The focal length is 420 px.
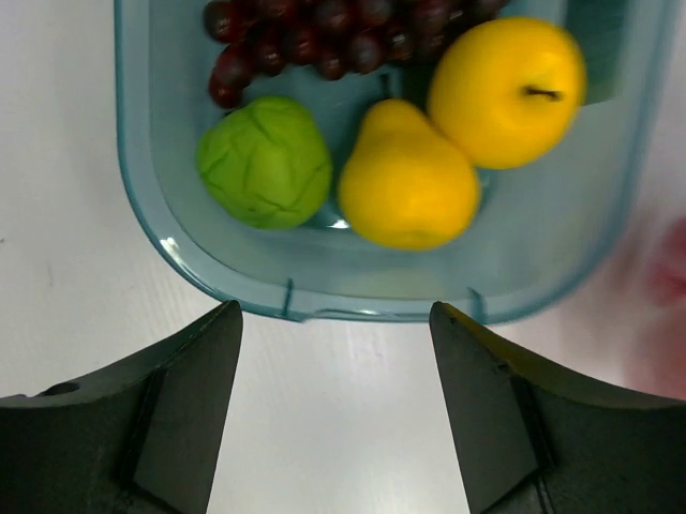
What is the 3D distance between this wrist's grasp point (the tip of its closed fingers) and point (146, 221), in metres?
0.095

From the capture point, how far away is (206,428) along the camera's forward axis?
110mm

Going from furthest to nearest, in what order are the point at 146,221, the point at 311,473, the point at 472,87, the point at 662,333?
the point at 662,333 → the point at 311,473 → the point at 472,87 → the point at 146,221

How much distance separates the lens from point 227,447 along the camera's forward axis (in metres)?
0.293

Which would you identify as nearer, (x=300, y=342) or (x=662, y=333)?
(x=300, y=342)

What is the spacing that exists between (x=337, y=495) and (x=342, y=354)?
11.4cm

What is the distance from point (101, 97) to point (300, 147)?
0.132 metres

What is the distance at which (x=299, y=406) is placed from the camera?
0.974 ft

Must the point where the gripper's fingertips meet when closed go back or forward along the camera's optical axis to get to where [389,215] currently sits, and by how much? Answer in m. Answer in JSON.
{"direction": "forward", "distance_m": 0.065}

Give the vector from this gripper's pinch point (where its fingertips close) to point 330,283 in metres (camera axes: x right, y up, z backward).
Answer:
(-0.005, 0.008, -0.070)

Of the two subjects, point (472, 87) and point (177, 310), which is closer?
point (472, 87)

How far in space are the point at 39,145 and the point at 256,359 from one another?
0.184 meters

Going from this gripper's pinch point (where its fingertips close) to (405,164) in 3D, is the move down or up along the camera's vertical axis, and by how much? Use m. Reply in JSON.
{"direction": "up", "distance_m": 0.068}

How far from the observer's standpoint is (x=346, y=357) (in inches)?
11.66

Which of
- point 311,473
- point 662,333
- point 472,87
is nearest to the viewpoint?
point 472,87

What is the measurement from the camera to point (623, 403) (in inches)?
2.50

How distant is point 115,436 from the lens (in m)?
0.066

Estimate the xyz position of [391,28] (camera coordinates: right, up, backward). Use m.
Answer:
(0.024, 0.119, -0.211)

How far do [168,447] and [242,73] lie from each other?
0.631ft

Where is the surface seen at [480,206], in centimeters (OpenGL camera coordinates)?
(9.5, 3.8, -29.1)

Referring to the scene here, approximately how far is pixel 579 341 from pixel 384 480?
18.8cm

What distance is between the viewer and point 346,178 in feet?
0.739

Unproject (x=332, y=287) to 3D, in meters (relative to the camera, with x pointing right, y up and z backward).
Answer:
(-0.006, -0.013, -0.212)

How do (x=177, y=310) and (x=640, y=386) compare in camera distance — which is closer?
(x=177, y=310)

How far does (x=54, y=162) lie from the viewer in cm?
24.3

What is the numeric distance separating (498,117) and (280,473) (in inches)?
10.92

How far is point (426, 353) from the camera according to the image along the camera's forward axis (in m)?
0.306
